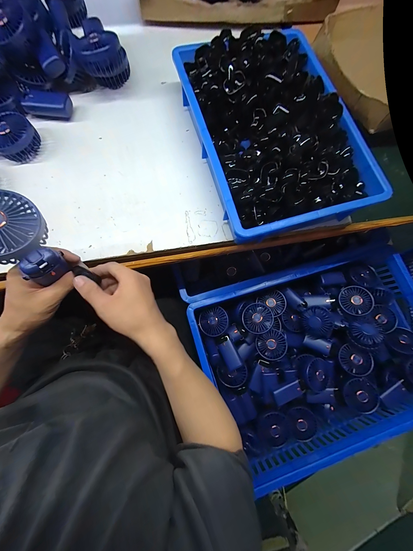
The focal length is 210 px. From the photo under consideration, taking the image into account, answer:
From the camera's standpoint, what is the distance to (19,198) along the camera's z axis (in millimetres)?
255

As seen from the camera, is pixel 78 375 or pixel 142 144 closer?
pixel 78 375

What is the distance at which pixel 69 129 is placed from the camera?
0.46m

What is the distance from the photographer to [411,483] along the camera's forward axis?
538mm

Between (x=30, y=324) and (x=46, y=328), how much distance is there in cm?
31.3

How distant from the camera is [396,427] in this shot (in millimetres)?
532

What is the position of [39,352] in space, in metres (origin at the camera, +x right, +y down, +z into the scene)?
(-0.398, 0.184, 0.494)

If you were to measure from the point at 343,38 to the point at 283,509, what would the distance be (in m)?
1.21

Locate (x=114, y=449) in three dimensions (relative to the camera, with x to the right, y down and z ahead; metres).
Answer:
(-0.097, 0.184, 0.219)

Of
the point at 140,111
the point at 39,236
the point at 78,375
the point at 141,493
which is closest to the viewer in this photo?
the point at 141,493

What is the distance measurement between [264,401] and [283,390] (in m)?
0.07

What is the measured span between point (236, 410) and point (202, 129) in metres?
0.72

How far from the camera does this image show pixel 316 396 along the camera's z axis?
1.932ft

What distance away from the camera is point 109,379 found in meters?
0.37

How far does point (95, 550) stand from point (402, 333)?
0.85 metres

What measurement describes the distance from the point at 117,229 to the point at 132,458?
35.1 centimetres

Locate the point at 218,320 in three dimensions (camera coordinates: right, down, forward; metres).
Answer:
(0.036, 0.130, 0.603)

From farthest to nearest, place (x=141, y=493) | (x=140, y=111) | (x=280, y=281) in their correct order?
(x=280, y=281), (x=140, y=111), (x=141, y=493)

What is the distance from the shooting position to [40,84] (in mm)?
443

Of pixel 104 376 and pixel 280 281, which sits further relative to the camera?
pixel 280 281

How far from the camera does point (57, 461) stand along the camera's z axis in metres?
0.20

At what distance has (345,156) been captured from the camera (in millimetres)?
392
